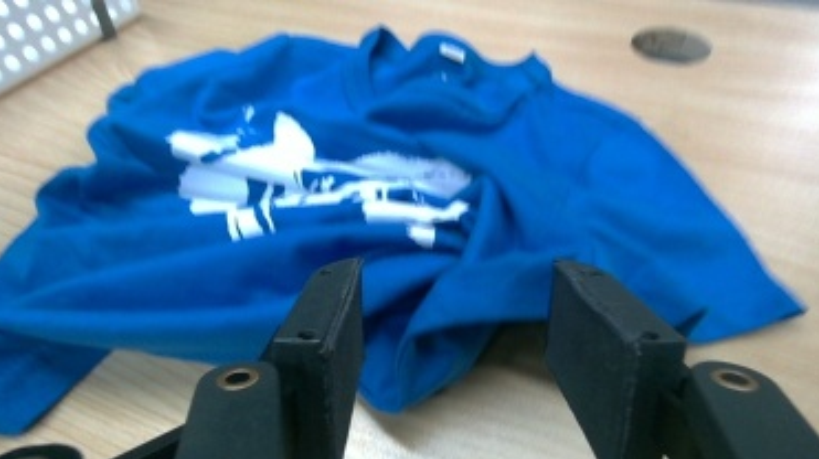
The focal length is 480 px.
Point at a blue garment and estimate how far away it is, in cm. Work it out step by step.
Position in the image: (299, 153)
Edge pixels: (15, 241), (711, 200)
Size in the image = √((711 − 15)² + (241 − 200)²) = 697 px
Actual size ≈ 31.8 cm
Depth = focal length × actual size / size in the image = 480 × 31.8 / 697 = 21.9 cm
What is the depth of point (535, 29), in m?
0.335
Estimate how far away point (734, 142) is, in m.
0.247
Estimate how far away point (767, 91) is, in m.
0.273
